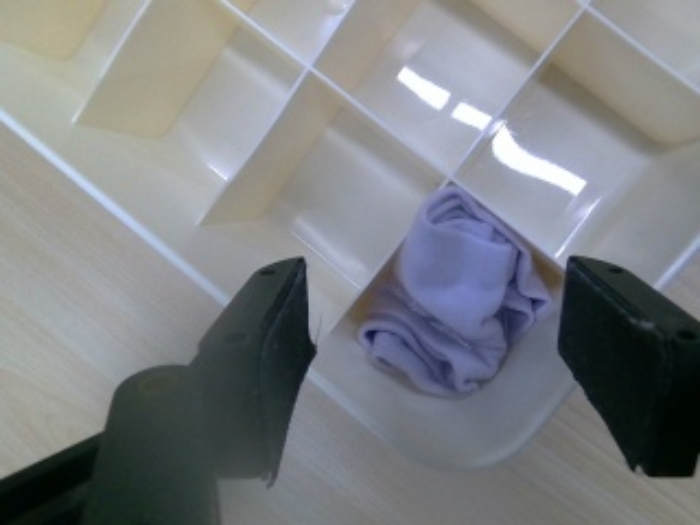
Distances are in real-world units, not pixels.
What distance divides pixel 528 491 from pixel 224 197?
0.561 ft

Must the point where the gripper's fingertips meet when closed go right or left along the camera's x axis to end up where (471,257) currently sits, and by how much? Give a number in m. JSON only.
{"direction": "right", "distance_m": 0.020}

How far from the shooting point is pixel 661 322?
6.8 centimetres

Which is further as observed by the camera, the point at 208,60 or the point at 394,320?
the point at 208,60

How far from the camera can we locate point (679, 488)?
183mm

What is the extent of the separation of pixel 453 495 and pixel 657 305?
0.16 metres

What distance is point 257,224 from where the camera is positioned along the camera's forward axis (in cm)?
20.3

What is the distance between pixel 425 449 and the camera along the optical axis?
0.410 feet

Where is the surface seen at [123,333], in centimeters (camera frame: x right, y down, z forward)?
(-10.5, 3.3, 23.1)

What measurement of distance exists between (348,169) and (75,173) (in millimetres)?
99

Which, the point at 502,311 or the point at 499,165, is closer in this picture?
the point at 502,311

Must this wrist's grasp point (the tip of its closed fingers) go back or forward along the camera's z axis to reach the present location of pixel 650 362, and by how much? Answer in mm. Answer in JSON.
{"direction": "back", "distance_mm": 43}

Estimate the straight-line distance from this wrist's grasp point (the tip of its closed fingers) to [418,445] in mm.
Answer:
45

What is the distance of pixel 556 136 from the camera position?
181 millimetres

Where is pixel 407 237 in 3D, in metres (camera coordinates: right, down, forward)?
(0.019, -0.008, 0.148)

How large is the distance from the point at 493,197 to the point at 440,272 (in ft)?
0.19

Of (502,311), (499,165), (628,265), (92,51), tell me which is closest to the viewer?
(628,265)

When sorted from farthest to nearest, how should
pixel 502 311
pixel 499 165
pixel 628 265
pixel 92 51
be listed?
pixel 92 51 → pixel 499 165 → pixel 502 311 → pixel 628 265

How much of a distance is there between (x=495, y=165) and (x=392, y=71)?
0.06 meters

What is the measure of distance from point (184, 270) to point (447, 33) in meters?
0.14

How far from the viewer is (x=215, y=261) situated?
5.83 inches

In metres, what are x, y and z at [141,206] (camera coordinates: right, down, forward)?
(-0.062, -0.017, 0.148)

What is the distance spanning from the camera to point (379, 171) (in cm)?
19.8

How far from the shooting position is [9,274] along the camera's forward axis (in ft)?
0.80

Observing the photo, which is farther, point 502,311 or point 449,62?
point 449,62

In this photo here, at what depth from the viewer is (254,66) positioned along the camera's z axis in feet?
0.67

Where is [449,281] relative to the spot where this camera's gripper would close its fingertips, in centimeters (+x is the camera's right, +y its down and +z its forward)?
(1.3, 0.0, 4.0)
